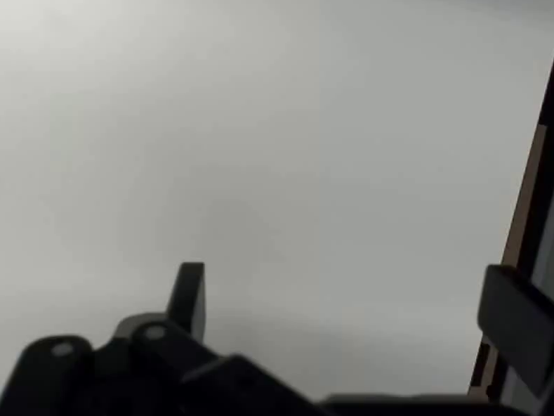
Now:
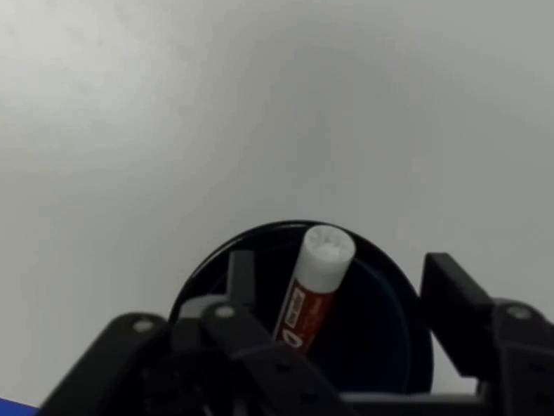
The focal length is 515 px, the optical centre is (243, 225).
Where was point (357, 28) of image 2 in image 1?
[248, 209]
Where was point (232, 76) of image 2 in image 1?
[165, 255]
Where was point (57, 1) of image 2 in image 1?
[39, 223]
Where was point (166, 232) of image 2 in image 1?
hidden
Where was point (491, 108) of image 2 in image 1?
[344, 249]
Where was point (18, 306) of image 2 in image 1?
out of view
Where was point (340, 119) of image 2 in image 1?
[241, 272]
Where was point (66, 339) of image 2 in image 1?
out of view
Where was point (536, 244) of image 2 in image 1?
[377, 332]
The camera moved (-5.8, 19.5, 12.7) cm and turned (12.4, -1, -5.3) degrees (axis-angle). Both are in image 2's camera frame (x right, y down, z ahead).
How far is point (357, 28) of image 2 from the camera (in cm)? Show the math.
Same point in image 1: (248, 209)
Lens distortion: small
With the camera's turn undone = (248, 209) rotated by (-12.4, 1, 5.3) degrees = (253, 322)
Disparity in y = 322 - 28 = 294 px
Pixels from centre = 322 - 225 = 97 px
Depth = (focal length × move down - pixels from centre × move ahead) / disparity = (515 × 19.5 - 97 × 12.7) / 294 = (10042.5 - 1231.9) / 294 = 8810.6 / 294 = 30.0 cm
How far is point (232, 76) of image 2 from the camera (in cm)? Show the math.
Same point in image 1: (165, 255)
Lens distortion: small
With the camera's turn undone = (165, 255) rotated by (-12.4, 1, 5.3) degrees = (164, 362)
Disparity in y = 362 - 76 = 286 px
Pixels from centre = 362 - 225 = 137 px
Depth = (focal length × move down - pixels from centre × move ahead) / disparity = (515 × 19.5 - 137 × 12.7) / 286 = (10042.5 - 1739.9) / 286 = 8302.6 / 286 = 29.0 cm
